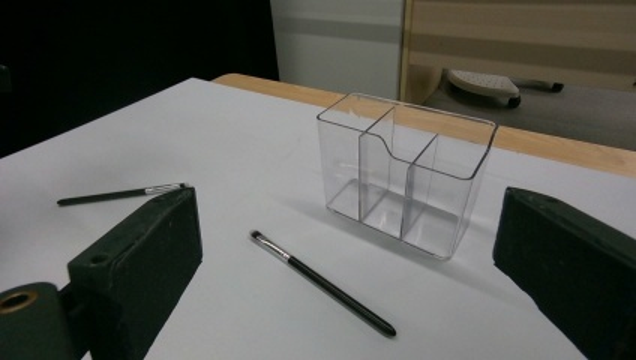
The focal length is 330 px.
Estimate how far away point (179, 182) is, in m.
0.385
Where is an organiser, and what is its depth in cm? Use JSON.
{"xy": [374, 126], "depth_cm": 26.2}
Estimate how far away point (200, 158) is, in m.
0.424
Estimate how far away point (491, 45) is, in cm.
125.1
